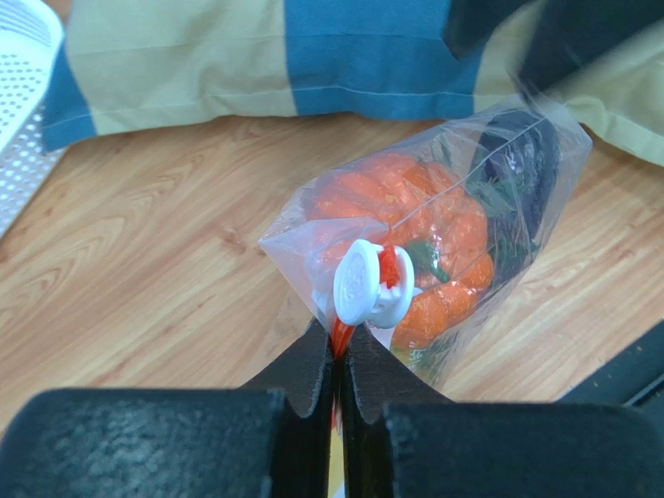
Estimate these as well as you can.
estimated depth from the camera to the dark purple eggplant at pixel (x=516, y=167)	19.5 centimetres.
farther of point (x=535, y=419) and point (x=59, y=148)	Point (x=59, y=148).
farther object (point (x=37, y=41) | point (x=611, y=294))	Point (x=37, y=41).
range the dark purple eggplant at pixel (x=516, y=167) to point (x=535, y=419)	18.3 centimetres.
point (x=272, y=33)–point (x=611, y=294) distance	35.5 centimetres.
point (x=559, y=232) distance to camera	39.4 centimetres.
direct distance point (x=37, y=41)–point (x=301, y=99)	35.2 centimetres.
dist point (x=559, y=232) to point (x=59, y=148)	47.1 centimetres.
